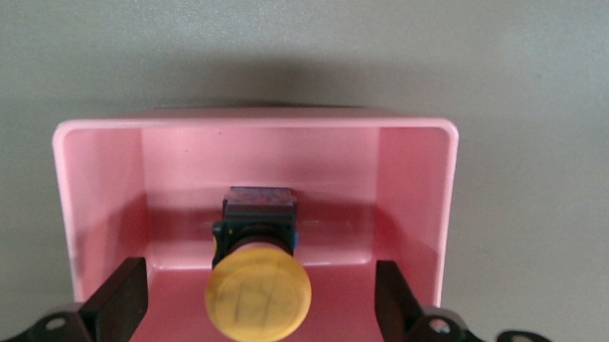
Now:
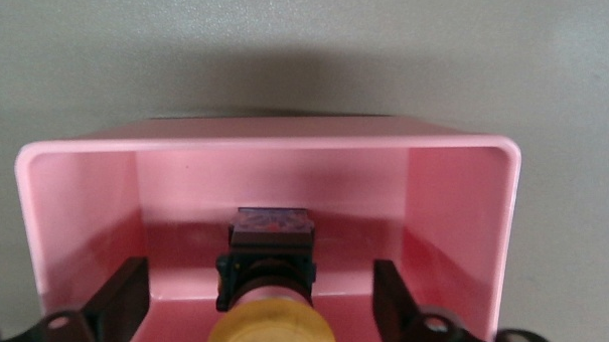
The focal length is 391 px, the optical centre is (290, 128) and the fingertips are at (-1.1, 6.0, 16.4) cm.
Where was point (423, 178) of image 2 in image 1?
[388, 159]
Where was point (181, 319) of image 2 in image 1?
[181, 285]
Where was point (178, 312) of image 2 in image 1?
[179, 279]
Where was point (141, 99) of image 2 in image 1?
[147, 91]
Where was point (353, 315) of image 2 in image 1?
[331, 279]
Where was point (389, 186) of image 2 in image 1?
[361, 167]
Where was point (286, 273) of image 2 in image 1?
[271, 234]
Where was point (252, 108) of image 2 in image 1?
[243, 100]
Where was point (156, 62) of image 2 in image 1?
[160, 59]
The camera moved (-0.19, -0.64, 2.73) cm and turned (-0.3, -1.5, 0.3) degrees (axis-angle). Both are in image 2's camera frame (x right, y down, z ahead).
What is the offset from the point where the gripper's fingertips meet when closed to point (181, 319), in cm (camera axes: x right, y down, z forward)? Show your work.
Match in image 1: (181, 285)
Lens distortion: small
With the camera's turn undone = (181, 285) rotated by (0.3, 1.5, -0.3) degrees = (193, 282)
Disparity in y = 282 - 319 = -37 px
Pixels from centre = 282 - 128 = 154 px
Depth = (focal length * move down - pixels from centre * move ahead) / disparity = (391 * (-0.64) - 154 * 2.73) / (-37) = (-250.24 - 420.42) / (-37) = -670.66 / (-37) = 18.1 cm
Right of the camera = (x - centre x) * depth / focal length = (181 - 290) * 18.1 / 391 = -5.0 cm
Down from the camera = (y - centre y) * depth / focal length = (319 - 128) * 18.1 / 391 = 8.8 cm
From the fingertips = (right, down, depth) - fingertips = (-5.0, 8.8, 18.1) - (-1.1, 6.0, 16.4) = (-3.9, 2.8, 1.7) cm
Would the fingertips close on that exact spot? no
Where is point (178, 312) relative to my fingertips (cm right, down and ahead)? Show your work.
Match in image 1: (179, 279)
Lens distortion: small
With the camera's turn undone = (179, 279) rotated by (0.3, 1.5, -0.3) degrees = (191, 276)
Disparity in y = 276 - 312 = -36 px
Pixels from centre = 276 - 128 = 148 px
Depth = (focal length * move down - pixels from centre * move ahead) / disparity = (391 * (-0.64) - 148 * 2.73) / (-36) = (-250.24 - 404.04) / (-36) = -654.28 / (-36) = 18.2 cm
Right of the camera: about -5.3 cm
Down from the camera: about 8.7 cm
From the fingertips = (right, down, depth) - fingertips = (-5.3, 8.7, 18.2) - (-1.1, 6.0, 16.4) = (-4.2, 2.7, 1.8) cm
Would the fingertips close on that exact spot? no
